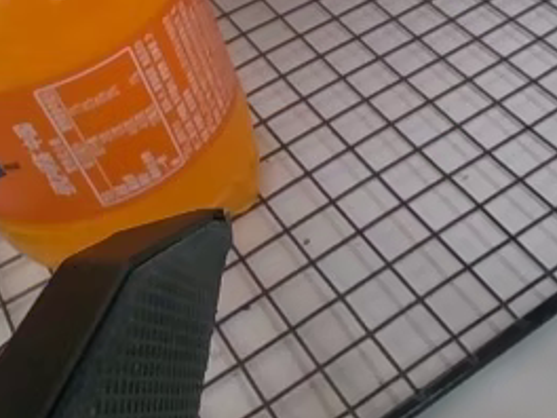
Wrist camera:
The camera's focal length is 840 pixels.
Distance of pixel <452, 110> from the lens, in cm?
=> 21.8
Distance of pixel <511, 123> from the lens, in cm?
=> 20.9
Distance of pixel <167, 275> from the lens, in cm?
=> 9.0
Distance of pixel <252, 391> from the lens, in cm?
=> 18.1
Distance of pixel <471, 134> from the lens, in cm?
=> 21.1
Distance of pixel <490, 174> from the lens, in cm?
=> 20.0
